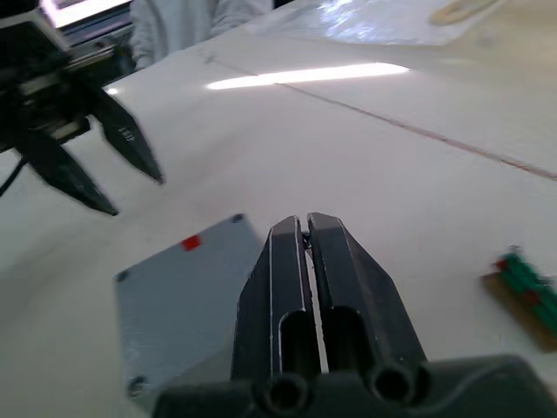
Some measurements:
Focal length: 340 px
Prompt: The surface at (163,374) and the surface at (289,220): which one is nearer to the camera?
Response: the surface at (289,220)

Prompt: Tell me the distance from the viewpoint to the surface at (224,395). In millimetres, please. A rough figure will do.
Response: about 52 mm

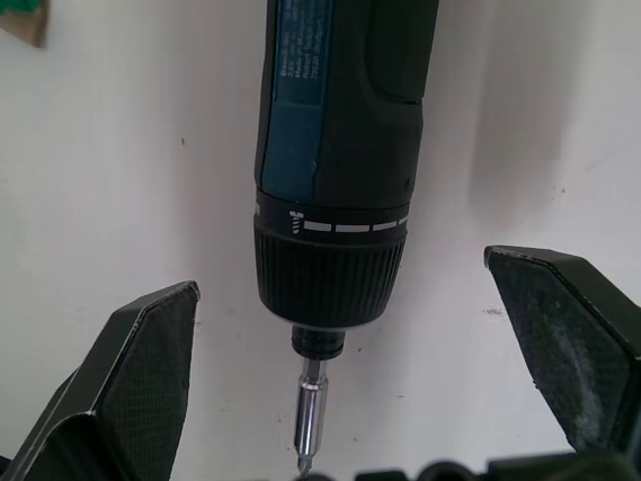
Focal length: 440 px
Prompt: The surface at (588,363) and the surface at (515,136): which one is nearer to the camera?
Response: the surface at (588,363)

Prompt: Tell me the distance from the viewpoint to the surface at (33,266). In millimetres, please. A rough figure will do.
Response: about 183 mm

